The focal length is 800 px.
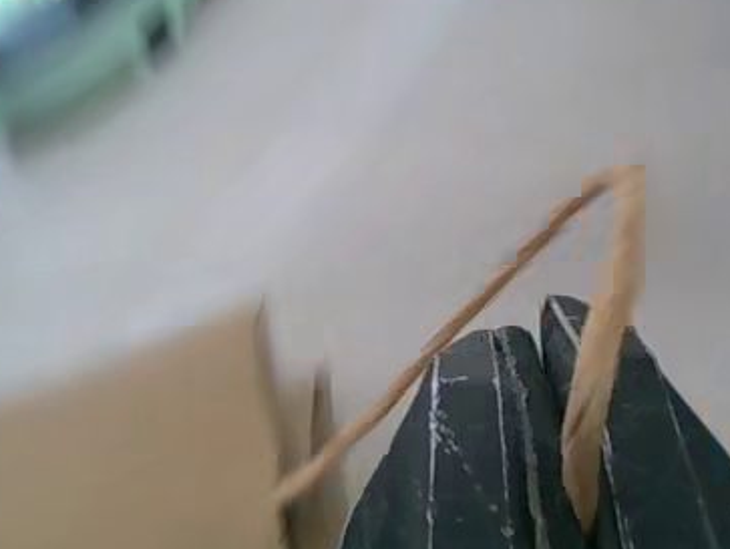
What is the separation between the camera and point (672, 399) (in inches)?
2.59

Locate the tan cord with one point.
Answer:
(622,274)

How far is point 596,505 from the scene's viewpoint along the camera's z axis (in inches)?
2.33

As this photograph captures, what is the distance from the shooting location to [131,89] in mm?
462

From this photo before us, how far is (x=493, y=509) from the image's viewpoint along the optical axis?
0.192ft

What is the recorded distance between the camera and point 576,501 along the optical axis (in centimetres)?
6.0

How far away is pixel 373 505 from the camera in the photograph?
65 mm
